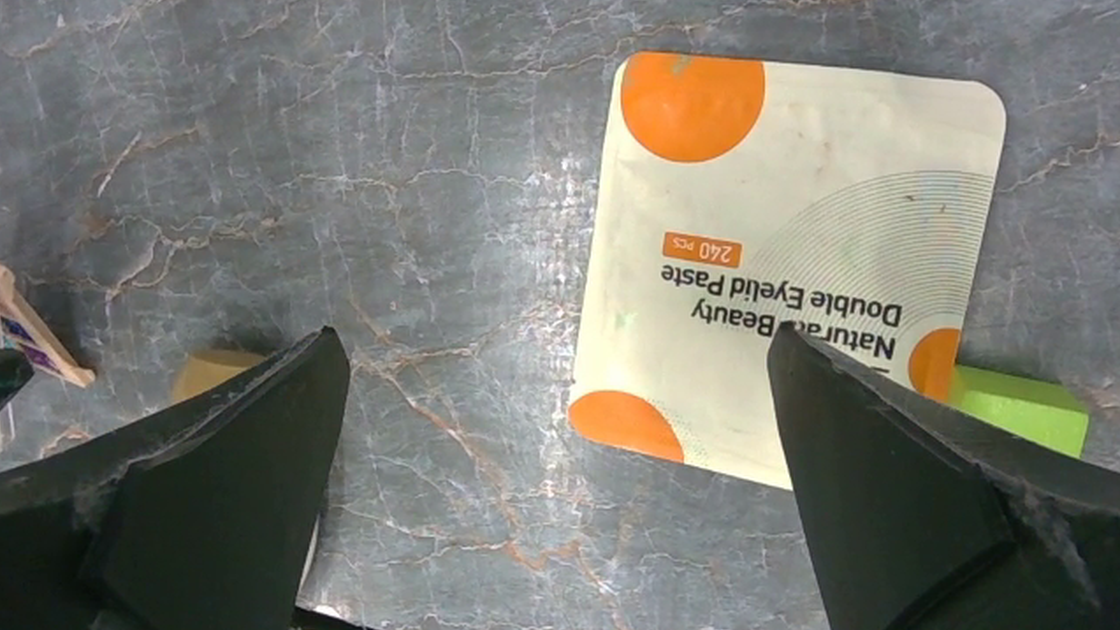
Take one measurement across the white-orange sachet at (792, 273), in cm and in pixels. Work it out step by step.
Actual size ≈ 9.9 cm
Edge pixels: (590, 247), (969, 297)
Size in the image = √((969 − 590)² + (297 − 247)²) = 382 px
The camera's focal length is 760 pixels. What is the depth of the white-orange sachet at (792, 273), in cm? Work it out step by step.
Distance = focal length × actual size ÷ size in the image = 760 × 9.9 ÷ 382 = 19.7 cm
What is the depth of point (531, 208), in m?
0.227
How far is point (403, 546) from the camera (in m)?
0.258
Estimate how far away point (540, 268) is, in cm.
22.8
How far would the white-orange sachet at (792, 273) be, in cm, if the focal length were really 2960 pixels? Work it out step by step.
Distance = focal length × actual size ÷ size in the image = 2960 × 9.9 ÷ 382 = 76.7 cm
